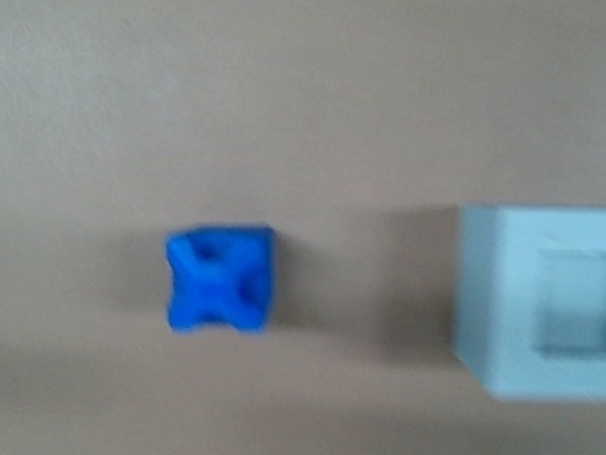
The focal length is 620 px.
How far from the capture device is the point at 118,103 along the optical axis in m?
0.362

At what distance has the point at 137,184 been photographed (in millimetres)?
365

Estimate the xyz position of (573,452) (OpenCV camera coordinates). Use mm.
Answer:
(165, 138, 368)

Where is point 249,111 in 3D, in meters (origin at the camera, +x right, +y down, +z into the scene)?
(-0.030, -0.066, 0.362)

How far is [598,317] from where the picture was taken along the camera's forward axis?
0.301 metres

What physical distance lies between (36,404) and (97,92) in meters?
0.192

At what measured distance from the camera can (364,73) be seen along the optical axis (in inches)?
14.19

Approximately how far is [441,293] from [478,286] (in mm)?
45

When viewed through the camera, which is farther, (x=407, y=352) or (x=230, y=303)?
(x=407, y=352)

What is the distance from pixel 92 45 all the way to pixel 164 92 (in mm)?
49

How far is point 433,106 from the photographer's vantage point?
361mm

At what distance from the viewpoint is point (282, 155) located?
0.363m

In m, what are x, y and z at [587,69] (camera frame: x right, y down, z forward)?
(0.161, -0.089, 0.359)

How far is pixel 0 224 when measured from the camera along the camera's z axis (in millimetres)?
366

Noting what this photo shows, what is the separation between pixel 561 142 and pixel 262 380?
0.732 ft

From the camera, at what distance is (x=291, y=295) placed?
367 millimetres

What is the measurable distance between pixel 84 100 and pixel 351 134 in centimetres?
15.5

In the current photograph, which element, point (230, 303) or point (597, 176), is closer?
point (230, 303)

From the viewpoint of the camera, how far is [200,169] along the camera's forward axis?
1.194ft

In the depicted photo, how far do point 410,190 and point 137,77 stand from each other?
170 mm
